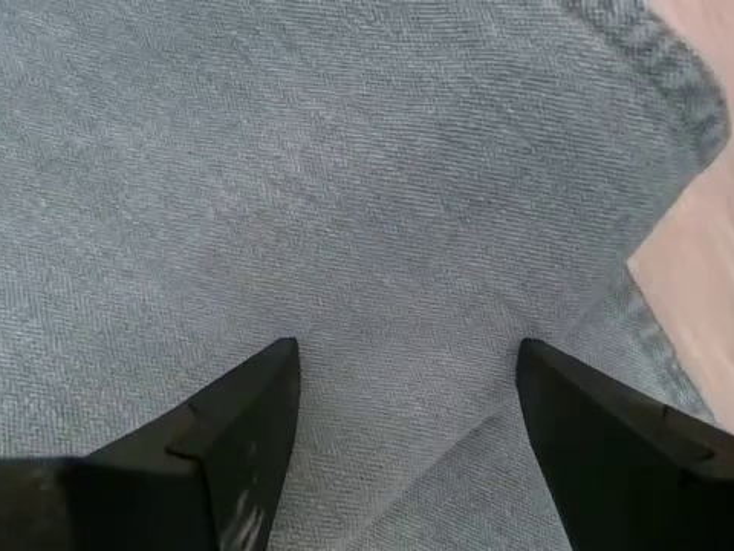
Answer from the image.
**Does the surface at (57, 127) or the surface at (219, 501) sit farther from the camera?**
The surface at (57, 127) is the more distant one.

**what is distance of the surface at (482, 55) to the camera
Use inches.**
Approximately 4.4 in.

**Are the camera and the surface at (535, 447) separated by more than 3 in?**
Yes.

